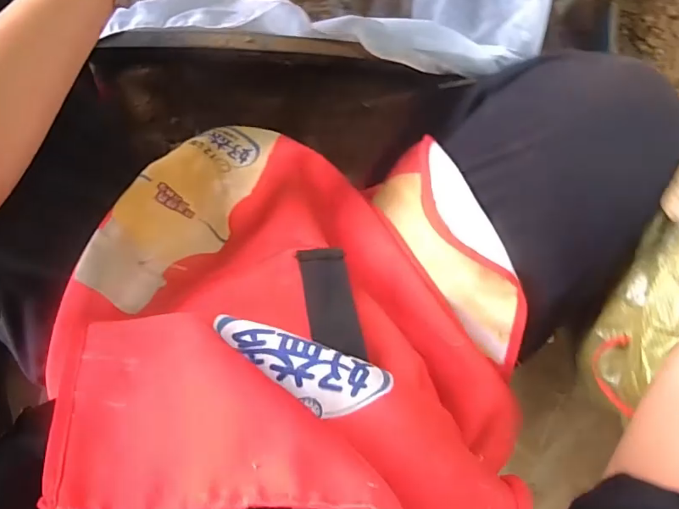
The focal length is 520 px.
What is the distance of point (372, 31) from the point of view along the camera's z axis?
1.438ft

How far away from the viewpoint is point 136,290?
1.181ft

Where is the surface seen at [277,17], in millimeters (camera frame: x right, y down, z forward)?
(-60, -218, 446)

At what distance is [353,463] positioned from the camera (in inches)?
7.06

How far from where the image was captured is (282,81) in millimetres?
684

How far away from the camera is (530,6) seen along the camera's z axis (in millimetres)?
416

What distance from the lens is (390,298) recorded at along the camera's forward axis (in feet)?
1.284

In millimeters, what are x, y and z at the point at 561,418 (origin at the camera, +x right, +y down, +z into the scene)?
(423, 322, 910)

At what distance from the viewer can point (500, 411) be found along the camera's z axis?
0.383 m

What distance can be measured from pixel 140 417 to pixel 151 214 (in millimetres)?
200

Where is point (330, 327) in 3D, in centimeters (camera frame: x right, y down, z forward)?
(-0.6, 4.6, 32.5)

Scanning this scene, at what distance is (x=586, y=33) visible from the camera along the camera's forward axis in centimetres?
71.4

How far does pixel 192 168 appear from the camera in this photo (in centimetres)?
42.6
